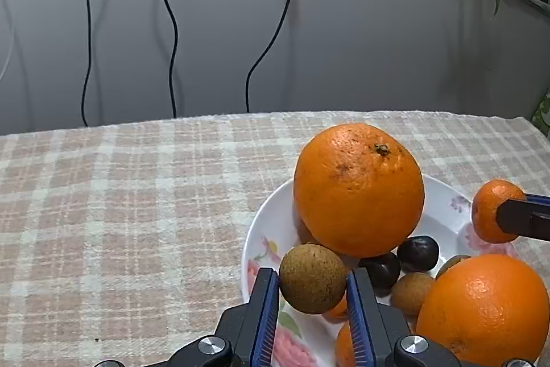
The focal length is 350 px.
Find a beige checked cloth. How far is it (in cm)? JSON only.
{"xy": [63, 244], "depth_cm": 17.2}
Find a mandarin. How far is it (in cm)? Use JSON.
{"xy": [489, 203], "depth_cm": 17.8}
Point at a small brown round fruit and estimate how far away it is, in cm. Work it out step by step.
Pixel: (313, 278)
Endpoints: (297, 309), (327, 248)
Apparent span = √((327 - 297)² + (309 - 248)²) = 68 px
Real span ≈ 2.4 cm
Depth = focal length · real span / apparent span = 350 · 2.4 / 68 = 12.4 cm
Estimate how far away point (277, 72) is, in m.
0.488
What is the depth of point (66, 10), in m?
0.304
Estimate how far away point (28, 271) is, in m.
0.151
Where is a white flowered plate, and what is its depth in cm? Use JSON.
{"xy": [256, 244], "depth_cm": 17.2}
